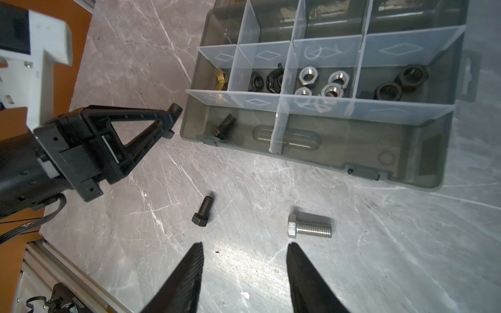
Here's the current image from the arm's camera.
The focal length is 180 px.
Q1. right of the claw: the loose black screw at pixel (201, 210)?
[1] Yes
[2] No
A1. 2

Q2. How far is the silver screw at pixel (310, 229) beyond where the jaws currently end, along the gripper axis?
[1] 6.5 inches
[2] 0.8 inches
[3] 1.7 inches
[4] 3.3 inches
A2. 4

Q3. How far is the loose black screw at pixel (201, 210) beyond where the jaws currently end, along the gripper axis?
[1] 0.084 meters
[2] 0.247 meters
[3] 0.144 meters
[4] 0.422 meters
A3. 3

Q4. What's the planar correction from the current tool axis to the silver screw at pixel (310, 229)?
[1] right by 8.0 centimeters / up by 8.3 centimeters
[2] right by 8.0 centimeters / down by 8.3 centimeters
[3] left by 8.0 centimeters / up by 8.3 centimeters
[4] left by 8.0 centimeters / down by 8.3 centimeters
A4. 2

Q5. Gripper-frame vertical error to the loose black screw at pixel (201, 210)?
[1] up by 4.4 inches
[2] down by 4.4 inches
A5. 2

